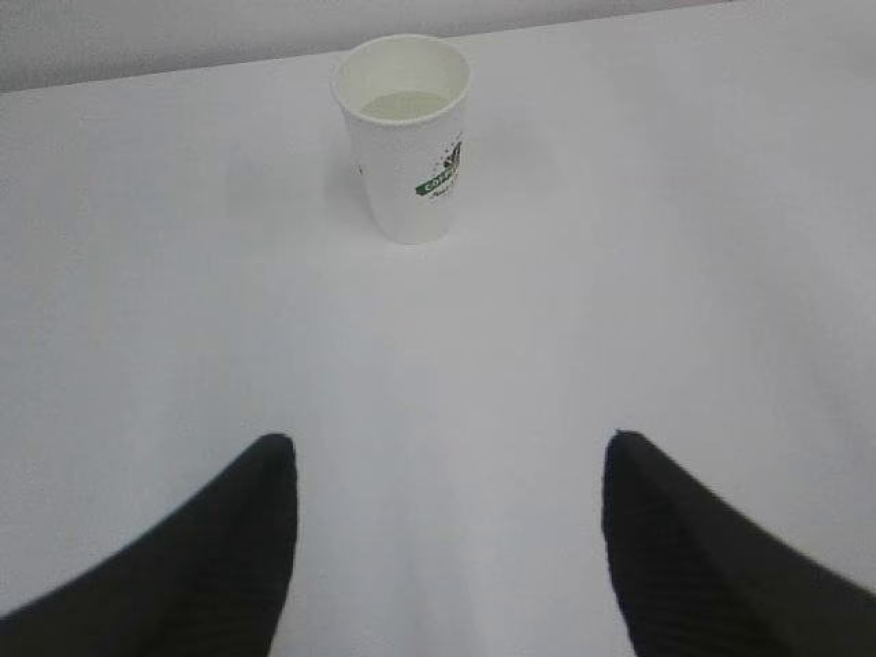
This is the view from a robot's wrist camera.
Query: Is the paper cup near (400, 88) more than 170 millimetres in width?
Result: No.
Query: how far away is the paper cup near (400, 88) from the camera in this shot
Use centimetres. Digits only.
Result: 44.8
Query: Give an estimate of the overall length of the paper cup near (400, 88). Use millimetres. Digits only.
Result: 128
